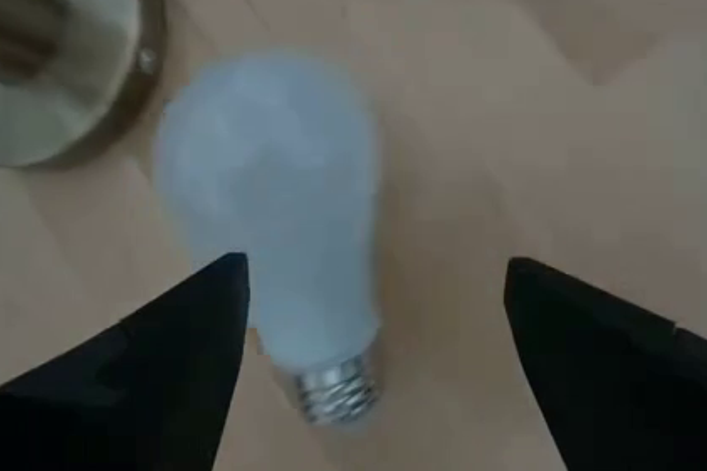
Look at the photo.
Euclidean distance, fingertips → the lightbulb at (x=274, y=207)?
59 millimeters.
